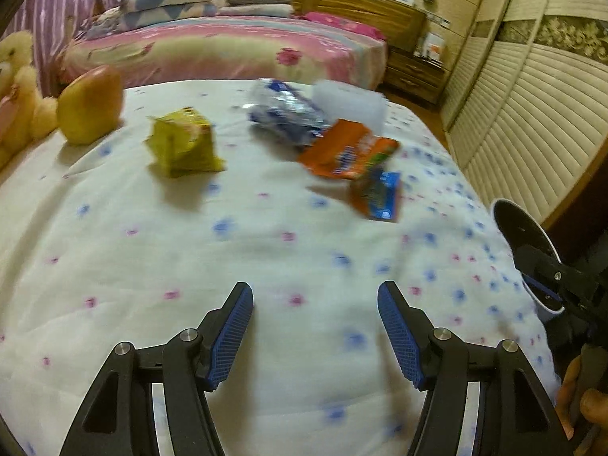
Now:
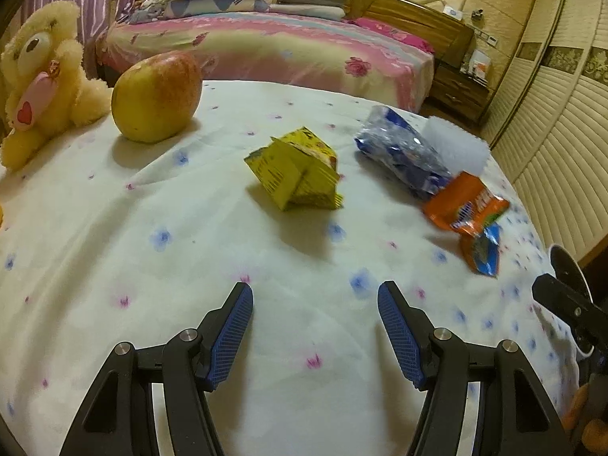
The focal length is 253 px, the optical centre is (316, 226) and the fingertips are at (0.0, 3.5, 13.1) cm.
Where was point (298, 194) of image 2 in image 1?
[175, 159]
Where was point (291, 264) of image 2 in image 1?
[168, 217]
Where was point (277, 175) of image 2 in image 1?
[158, 148]
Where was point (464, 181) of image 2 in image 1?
[343, 128]
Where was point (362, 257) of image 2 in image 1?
[231, 207]
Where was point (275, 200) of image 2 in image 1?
[165, 170]
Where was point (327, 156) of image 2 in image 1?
[199, 125]
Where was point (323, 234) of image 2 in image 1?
[201, 192]
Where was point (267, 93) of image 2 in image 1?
[188, 89]
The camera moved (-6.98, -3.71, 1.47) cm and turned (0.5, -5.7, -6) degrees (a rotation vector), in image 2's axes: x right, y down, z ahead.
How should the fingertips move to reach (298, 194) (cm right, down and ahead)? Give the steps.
Same point in image 1: (175, 159)
Lens distortion: too large to triangulate
Estimated depth ≈ 15.4 cm
Right of the camera = (x - centre x) · depth / focal length = (298 - 316) · 15.4 / 253 = -1.1 cm
Down from the camera = (y - centre y) · depth / focal length = (194 - 226) · 15.4 / 253 = -1.9 cm
Offset = (right, down, depth) - fingertips = (-1.1, -1.9, 15.4) - (0.0, 3.5, 13.1) = (-1.1, -5.4, 2.3) cm
Between the fingers? no
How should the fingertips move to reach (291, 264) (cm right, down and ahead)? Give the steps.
Same point in image 1: (168, 217)
Lens distortion: too large to triangulate
Estimated depth ≈ 14.7 cm
Right of the camera = (x - centre x) · depth / focal length = (291 - 316) · 14.7 / 253 = -1.5 cm
Down from the camera = (y - centre y) · depth / focal length = (264 - 226) · 14.7 / 253 = 2.2 cm
Offset = (right, down, depth) - fingertips = (-1.5, 2.2, 14.7) - (0.0, 3.5, 13.1) = (-1.5, -1.3, 1.6) cm
Between the fingers? no
